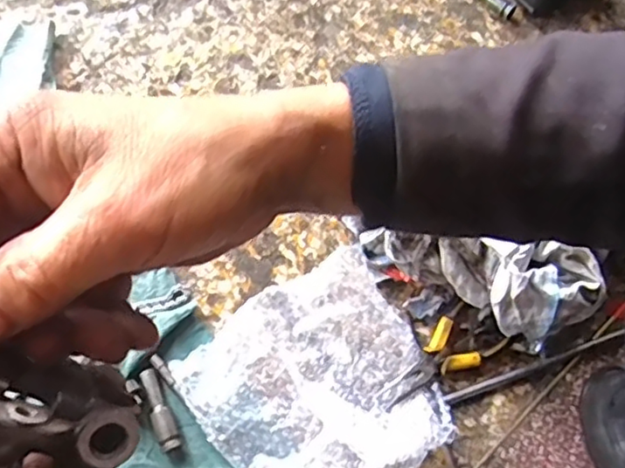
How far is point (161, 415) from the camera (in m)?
0.59
